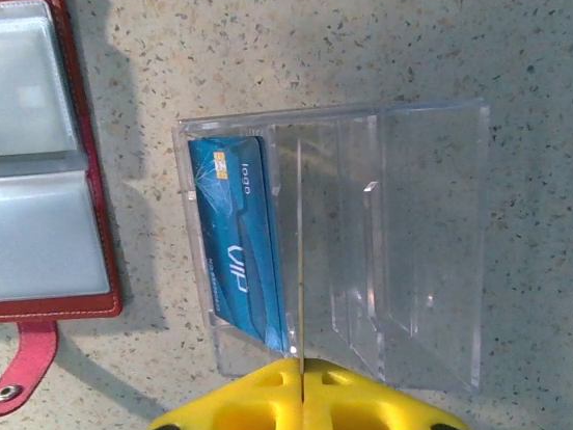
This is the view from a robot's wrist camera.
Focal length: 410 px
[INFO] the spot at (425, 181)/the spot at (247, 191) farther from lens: the spot at (425, 181)
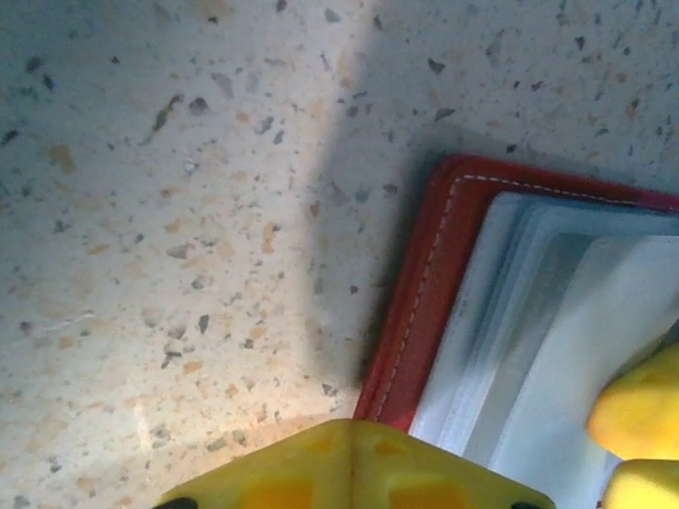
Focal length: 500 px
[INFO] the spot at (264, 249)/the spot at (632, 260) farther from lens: the spot at (632, 260)
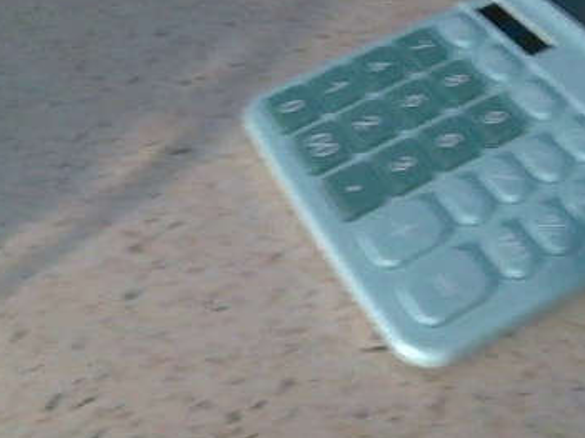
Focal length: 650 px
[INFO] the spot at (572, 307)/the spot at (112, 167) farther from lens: the spot at (112, 167)
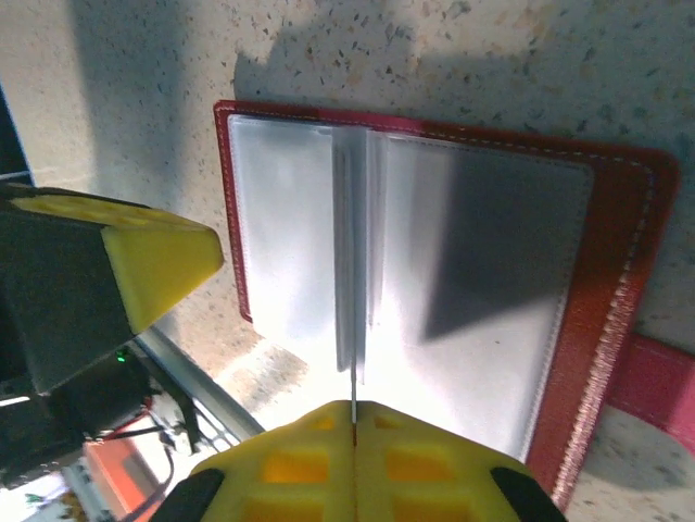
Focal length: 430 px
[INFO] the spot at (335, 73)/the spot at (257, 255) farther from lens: the spot at (257, 255)
